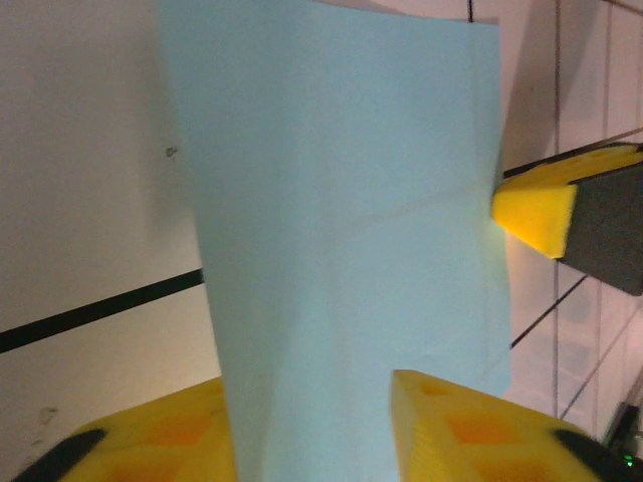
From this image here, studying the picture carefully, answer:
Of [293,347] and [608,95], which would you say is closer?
[293,347]

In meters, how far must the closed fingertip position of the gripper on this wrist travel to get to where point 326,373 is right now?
0.041

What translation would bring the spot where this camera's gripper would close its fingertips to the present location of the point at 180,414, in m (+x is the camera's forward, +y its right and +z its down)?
(-0.022, -0.027, -0.003)

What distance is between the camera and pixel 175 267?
9.6 centimetres

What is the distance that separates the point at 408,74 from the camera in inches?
5.76

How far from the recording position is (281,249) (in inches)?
4.60

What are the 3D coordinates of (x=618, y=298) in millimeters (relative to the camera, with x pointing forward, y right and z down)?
(388, 295, 55)

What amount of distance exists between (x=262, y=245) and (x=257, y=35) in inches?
2.21

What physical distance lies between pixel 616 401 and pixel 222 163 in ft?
1.682

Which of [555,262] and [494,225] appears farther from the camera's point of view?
[555,262]

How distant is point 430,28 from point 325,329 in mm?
121

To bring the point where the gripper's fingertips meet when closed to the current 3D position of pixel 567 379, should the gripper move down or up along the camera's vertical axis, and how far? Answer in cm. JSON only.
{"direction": "down", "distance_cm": 7.1}

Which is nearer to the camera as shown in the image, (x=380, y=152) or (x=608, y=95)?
(x=380, y=152)

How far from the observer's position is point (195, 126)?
96mm

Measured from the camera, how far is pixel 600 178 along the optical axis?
15.8 centimetres

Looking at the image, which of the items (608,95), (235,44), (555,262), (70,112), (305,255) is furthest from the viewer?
(608,95)

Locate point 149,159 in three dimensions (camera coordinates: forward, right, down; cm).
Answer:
(9.0, -3.9, -1.9)

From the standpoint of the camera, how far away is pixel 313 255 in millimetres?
125

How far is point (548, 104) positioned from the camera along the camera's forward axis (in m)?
0.231

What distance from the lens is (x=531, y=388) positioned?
0.848 ft

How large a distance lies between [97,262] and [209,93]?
48mm

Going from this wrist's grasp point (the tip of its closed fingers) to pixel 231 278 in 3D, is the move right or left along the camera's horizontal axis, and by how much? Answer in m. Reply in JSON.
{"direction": "left", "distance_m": 0.025}

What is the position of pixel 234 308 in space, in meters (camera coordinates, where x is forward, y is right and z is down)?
(0.109, -0.023, 0.018)

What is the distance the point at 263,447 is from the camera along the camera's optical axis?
0.120m

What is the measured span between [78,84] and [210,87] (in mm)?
29

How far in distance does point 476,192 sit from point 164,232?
5.77 inches

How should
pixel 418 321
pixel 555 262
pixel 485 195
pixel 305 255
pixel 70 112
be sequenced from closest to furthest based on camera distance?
1. pixel 70 112
2. pixel 305 255
3. pixel 418 321
4. pixel 485 195
5. pixel 555 262
